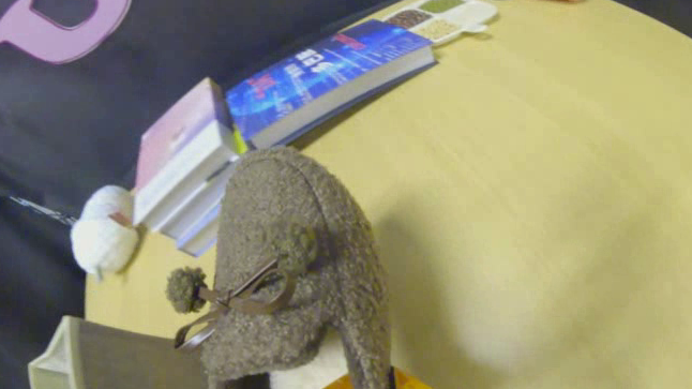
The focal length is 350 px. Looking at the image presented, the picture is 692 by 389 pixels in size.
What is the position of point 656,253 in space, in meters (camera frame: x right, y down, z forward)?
(0.239, 0.041, 0.190)

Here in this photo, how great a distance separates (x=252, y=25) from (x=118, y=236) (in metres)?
0.53

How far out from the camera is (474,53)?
16.31 inches

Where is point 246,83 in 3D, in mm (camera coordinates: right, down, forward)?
(-153, -200, 505)

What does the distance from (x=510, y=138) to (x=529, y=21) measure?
0.28 meters

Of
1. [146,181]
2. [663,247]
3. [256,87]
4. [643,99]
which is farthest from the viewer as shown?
[256,87]

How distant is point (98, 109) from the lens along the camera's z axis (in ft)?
2.08

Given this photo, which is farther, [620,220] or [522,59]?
[522,59]

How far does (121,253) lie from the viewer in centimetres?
49.5

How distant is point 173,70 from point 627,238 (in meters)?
0.83

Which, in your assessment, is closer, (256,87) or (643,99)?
(643,99)

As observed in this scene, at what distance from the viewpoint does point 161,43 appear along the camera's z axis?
1.976ft

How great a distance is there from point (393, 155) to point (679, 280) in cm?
30.6

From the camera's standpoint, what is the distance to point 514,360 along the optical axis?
0.21 meters

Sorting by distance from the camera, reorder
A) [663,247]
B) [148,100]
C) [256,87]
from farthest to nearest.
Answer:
[148,100] → [256,87] → [663,247]

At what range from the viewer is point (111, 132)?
68.5cm

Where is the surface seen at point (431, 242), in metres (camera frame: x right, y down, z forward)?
(0.073, 0.047, 0.294)

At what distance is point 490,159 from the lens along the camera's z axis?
31.2 centimetres

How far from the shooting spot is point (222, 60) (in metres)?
0.69

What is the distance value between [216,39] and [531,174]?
0.68 meters

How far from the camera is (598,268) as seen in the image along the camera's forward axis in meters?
0.21

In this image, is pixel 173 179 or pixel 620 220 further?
pixel 173 179

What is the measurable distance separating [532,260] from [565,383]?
11.3 cm
